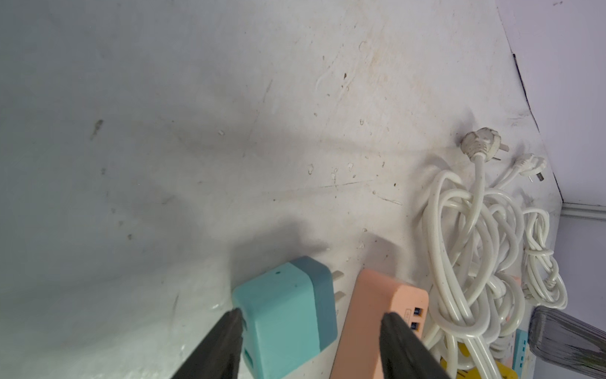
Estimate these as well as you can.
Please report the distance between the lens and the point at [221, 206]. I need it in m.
0.120 metres
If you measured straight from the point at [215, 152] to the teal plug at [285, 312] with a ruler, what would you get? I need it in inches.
3.0 inches
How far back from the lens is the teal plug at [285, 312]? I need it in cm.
11.5 centimetres
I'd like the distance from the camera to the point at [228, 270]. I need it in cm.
12.5 centimetres
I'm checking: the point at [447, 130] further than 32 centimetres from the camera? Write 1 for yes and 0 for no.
0
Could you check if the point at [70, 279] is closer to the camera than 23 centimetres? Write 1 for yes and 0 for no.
1
